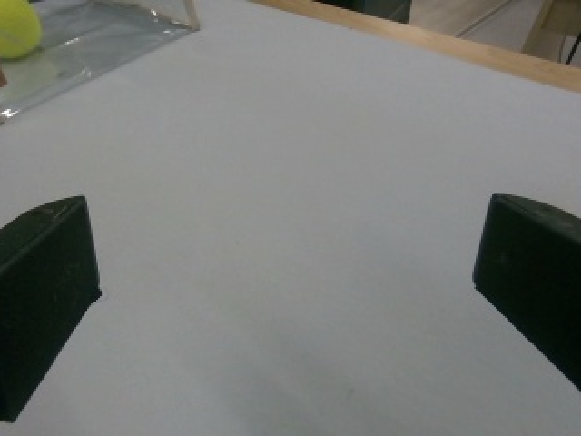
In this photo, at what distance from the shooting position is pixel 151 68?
386mm

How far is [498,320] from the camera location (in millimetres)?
201

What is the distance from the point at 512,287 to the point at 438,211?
0.576ft

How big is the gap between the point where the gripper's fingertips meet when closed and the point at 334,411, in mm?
96

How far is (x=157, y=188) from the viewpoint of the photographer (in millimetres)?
263

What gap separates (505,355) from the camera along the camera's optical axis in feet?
0.62

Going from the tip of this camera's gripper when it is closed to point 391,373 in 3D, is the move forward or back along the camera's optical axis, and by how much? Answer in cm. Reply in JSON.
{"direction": "forward", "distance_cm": 6.8}

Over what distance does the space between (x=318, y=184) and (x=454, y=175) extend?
0.09 meters

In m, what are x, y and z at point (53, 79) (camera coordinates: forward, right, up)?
(0.369, -0.234, 0.137)

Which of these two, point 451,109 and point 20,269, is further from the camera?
point 451,109

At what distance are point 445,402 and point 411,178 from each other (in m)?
0.15

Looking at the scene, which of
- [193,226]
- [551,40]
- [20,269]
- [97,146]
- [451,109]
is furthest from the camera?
[551,40]

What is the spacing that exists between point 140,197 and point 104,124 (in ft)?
0.34

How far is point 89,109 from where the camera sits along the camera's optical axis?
332 mm

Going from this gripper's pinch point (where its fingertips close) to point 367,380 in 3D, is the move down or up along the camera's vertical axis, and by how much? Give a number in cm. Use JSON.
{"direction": "down", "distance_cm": 6.6}

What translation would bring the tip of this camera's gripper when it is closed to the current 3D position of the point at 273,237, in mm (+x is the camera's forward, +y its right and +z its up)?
(122, -10, -5)

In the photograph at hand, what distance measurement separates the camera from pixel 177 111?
0.33m

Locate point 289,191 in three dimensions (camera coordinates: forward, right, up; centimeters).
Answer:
(26.3, -0.1, 1.7)

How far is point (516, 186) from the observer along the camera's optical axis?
269 mm

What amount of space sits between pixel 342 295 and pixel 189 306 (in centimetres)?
7.9

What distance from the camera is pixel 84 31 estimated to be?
0.45 metres

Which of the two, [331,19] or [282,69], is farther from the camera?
[331,19]

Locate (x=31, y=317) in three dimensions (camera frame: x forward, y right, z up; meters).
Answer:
(0.063, -0.043, -0.017)

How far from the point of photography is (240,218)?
24.5 cm

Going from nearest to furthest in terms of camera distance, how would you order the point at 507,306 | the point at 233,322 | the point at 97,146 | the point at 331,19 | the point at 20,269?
the point at 20,269 → the point at 507,306 → the point at 233,322 → the point at 97,146 → the point at 331,19

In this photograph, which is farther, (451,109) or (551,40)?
(551,40)

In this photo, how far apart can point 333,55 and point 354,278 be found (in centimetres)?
27.0
